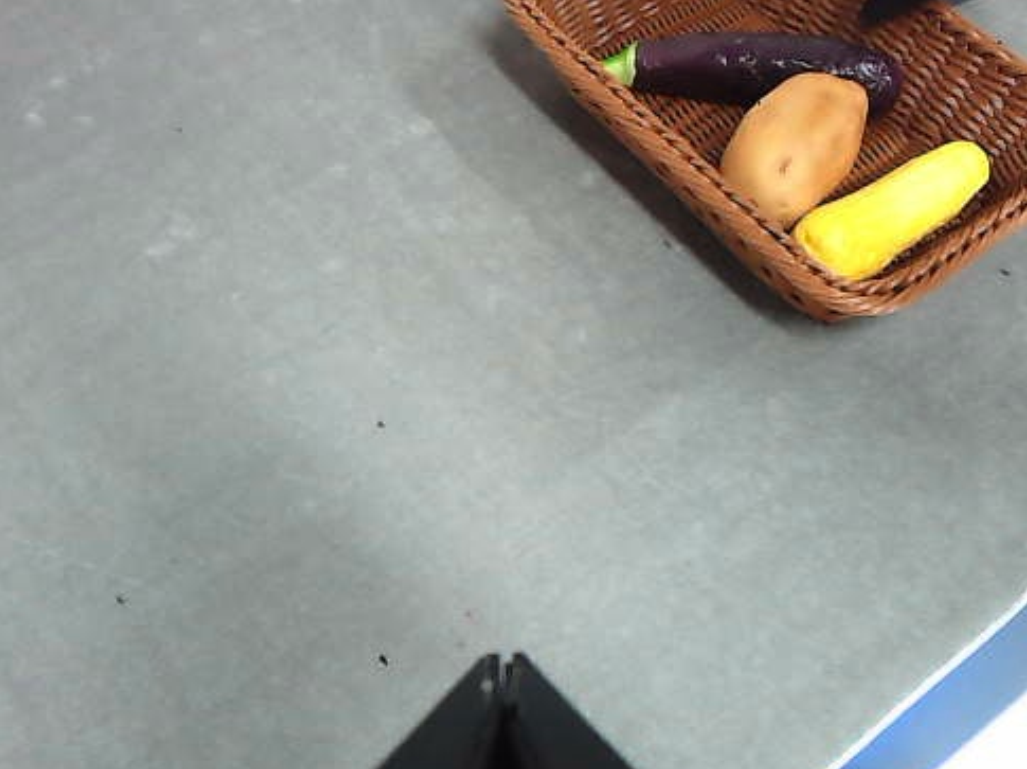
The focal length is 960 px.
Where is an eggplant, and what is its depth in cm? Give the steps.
Location: (752, 62)
Edges: (607, 57), (900, 80)
Size in the image = sqrt((900 - 607)**2 + (80 - 57)**2) = 294 px
Real size ~ 16.1 cm
Distance = focal length * real size / size in the image = 960 * 16.1 / 294 = 52.6 cm
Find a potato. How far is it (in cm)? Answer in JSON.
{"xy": [793, 147], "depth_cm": 48.0}
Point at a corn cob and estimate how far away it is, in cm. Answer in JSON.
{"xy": [896, 204], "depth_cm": 47.0}
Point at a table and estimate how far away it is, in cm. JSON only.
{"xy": [193, 405], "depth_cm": 48.1}
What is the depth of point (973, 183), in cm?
48.6
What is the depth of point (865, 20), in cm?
54.6
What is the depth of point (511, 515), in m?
0.453
